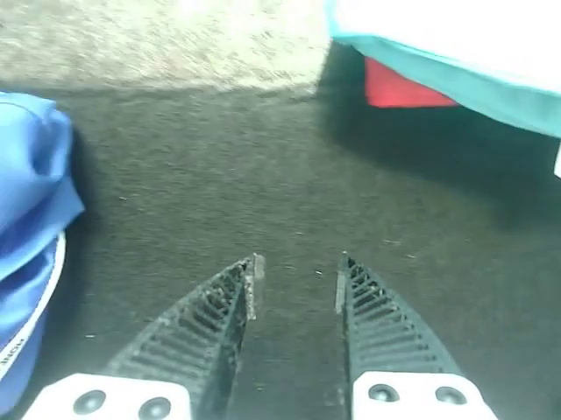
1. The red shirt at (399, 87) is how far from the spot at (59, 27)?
I'd say 0.165 metres.
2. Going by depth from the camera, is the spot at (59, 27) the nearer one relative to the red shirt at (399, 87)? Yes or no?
No
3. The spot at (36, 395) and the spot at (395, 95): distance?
They're about 0.228 metres apart.
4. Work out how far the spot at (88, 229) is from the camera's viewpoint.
Close to 0.199 metres.
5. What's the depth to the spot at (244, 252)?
About 0.204 metres.
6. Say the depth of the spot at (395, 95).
The camera is 0.160 metres from the spot at (395, 95).
